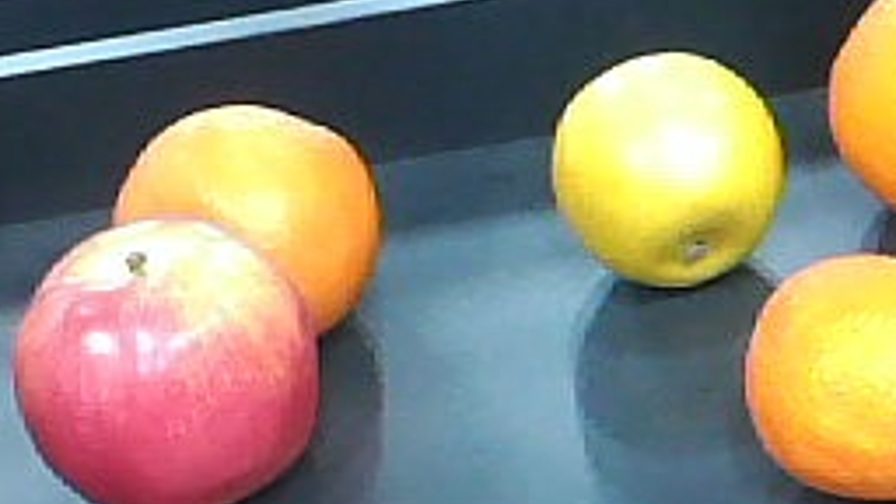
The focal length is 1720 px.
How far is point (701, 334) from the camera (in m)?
0.622
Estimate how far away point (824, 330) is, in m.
0.492
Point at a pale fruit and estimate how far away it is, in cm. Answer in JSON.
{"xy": [663, 145], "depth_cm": 60.0}
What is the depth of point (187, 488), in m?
0.537
